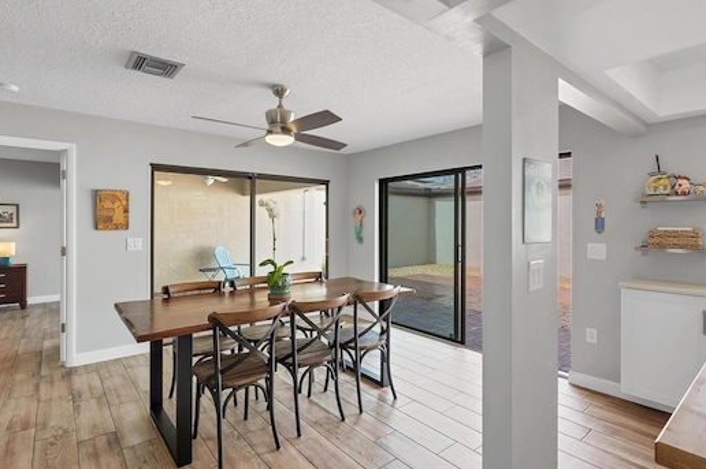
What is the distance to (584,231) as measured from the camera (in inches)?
133

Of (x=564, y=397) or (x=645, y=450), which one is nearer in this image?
(x=645, y=450)

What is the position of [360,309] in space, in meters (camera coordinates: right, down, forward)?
(0.09, 1.10, 5.53)

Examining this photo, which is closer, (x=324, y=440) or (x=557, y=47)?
(x=557, y=47)

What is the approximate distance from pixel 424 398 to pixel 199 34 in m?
2.99

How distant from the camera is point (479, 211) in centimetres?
454

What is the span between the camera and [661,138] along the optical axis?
3018 millimetres

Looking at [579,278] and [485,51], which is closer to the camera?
[485,51]

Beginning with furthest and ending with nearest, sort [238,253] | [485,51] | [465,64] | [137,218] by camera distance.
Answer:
[238,253]
[137,218]
[465,64]
[485,51]

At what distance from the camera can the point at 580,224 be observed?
11.2 feet

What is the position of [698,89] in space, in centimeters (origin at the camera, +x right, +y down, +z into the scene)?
(233, -98, 272)

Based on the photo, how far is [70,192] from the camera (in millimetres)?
3572

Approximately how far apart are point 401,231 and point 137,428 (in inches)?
149

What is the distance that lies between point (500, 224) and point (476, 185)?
3042 mm

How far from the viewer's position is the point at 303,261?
5.71 metres

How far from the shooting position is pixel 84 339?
3.62 meters

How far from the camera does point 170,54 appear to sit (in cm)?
239

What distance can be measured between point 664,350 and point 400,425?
193 centimetres

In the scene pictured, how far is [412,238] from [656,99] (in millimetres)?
2876

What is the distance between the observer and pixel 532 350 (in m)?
1.72

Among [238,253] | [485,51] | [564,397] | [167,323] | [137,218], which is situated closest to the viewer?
[485,51]

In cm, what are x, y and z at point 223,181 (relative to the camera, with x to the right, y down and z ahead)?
(-165, -67, 470)

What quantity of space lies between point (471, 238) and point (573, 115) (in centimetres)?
161
